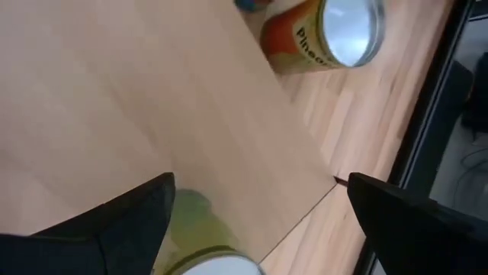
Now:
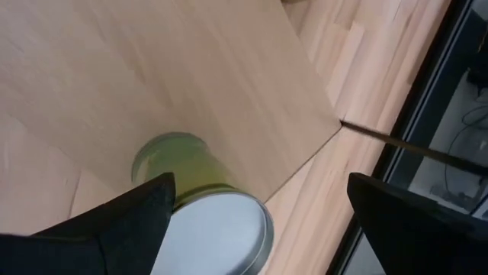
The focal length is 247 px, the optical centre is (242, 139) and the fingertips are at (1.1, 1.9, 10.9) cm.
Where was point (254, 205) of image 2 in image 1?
[251, 267]
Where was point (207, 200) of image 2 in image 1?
[206, 264]
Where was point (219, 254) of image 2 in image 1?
out of view
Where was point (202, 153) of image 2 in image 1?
[205, 213]
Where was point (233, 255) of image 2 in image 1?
out of view
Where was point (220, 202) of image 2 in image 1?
[220, 265]
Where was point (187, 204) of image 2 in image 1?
[187, 269]
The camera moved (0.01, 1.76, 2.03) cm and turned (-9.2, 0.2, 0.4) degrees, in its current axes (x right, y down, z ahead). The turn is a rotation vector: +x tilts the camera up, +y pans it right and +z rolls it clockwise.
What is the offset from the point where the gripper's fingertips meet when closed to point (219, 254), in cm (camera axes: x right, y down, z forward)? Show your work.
Same point in image 1: out of view, so can't triangulate
Estimated depth ~ 11.9 cm
Right of the camera = (x - centre x) * depth / focal length = (219 - 242) * 11.9 / 247 = -1.1 cm
Down from the camera = (y - centre y) * depth / focal length = (254 - 139) * 11.9 / 247 = 5.5 cm
From the fingertips = (right, down, depth) - fingertips = (-1.1, 5.5, 11.9) - (1.1, 1.9, 10.9) = (-2.2, 3.6, 1.0) cm
If I closed now, would that point be between the fingertips? no
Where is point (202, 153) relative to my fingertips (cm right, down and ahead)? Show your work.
Same point in image 1: (205, 213)
Lens distortion: small
Corrected for the turn = (205, 213) rotated by (9.2, -0.2, -0.4) degrees = (206, 172)
Disparity in y = 172 - 153 = 19 px
Pixels from centre = 172 - 139 = 33 px
Depth = (focal length * move down - pixels from centre * move ahead) / disparity = (247 * 1.76 - 33 * 2.03) / 19 = (434.72 - 66.99) / 19 = 367.73 / 19 = 19.4 cm
Right of the camera = (x - centre x) * depth / focal length = (202 - 242) * 19.4 / 247 = -3.1 cm
Down from the camera = (y - centre y) * depth / focal length = (153 - 139) * 19.4 / 247 = 1.1 cm
From the fingertips = (right, down, depth) - fingertips = (-3.1, 1.1, 19.4) - (1.1, 1.9, 10.9) = (-4.2, -0.8, 8.5) cm
If I closed now, would that point be between the fingertips? no
